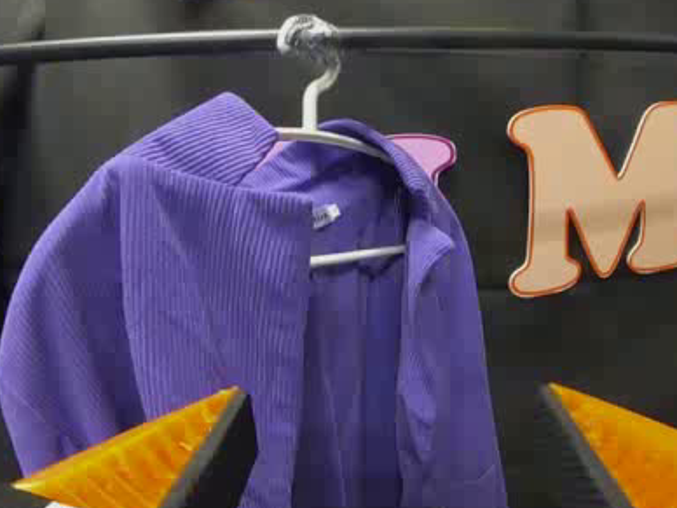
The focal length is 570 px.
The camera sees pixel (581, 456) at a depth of 107 millimetres.
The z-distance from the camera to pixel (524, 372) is 767 millimetres.
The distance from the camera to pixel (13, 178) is 676 millimetres.
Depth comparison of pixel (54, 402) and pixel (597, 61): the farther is pixel (597, 61).
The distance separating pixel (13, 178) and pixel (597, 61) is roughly 849 millimetres.
